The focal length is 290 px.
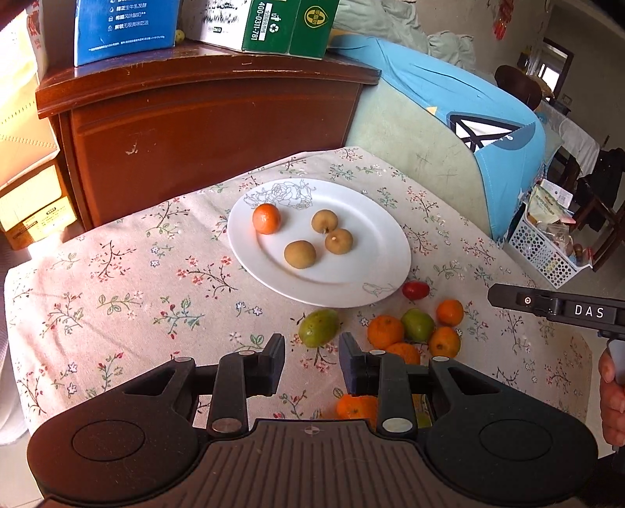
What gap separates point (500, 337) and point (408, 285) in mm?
134

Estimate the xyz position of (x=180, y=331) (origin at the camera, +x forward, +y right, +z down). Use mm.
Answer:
(214, -107, 50)

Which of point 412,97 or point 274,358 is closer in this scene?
point 274,358

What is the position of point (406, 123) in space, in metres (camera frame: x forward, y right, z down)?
(0.427, 0.155, -0.245)

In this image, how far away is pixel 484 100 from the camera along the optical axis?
0.32 metres

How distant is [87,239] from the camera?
0.25 metres

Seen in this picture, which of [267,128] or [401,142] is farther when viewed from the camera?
[401,142]

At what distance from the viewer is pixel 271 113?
1.149 ft

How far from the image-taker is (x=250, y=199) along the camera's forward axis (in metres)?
0.33

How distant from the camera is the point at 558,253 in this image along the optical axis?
3.026 ft

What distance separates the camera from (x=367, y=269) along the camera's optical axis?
302 mm

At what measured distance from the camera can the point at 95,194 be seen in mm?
245

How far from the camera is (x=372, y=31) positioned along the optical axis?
21.25 inches

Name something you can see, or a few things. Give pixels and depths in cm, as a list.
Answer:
- white basket (543, 250): 97.8 cm
- white plate (352, 281): 28.5 cm
- blue-covered sofa (449, 102): 35.6 cm
- red fruit (416, 290): 28.6 cm
- dark wooden cabinet (203, 129): 29.7 cm

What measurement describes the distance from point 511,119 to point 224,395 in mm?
457

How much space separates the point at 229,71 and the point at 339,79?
0.18m

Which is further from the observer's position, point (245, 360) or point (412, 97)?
point (412, 97)

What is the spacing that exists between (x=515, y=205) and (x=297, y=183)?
33.1 centimetres
